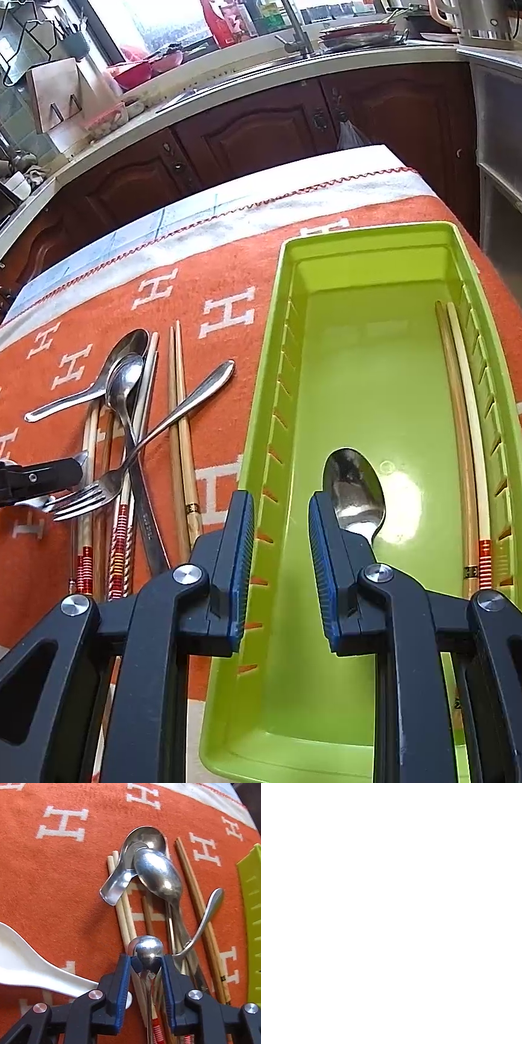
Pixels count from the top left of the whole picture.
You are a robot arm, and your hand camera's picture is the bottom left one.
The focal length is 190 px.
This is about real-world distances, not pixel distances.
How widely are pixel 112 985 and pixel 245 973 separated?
18.4 cm

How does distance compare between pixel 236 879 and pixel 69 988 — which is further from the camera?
pixel 236 879

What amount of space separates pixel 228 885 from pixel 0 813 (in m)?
0.285

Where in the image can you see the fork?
(200,927)

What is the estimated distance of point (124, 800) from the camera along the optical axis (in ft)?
0.637

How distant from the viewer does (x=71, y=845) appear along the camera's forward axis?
0.157m

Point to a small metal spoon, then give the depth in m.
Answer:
[150, 952], 0.119 m

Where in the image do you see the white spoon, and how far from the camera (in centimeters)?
(9, 957), 10.9 centimeters

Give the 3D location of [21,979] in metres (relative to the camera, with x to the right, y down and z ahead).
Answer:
(-0.076, 0.046, 0.107)

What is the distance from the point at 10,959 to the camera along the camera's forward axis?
109 mm

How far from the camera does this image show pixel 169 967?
4.06 inches

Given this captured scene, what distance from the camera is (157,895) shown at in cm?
16.0

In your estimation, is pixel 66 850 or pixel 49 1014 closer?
pixel 49 1014

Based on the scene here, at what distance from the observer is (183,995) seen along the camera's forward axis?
0.080 metres

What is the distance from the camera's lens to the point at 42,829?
0.150 m

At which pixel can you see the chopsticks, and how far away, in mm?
(127,915), 153 mm

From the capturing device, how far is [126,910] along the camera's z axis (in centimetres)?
15.4

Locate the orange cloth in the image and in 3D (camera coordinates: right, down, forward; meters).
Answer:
[9, 864], at (-0.105, -0.041, 0.132)

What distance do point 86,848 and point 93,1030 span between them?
0.146 meters

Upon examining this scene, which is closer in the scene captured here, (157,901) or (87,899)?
(87,899)

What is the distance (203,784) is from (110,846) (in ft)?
0.928

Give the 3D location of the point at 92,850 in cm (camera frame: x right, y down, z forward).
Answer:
(-3.6, -5.8, 16.3)
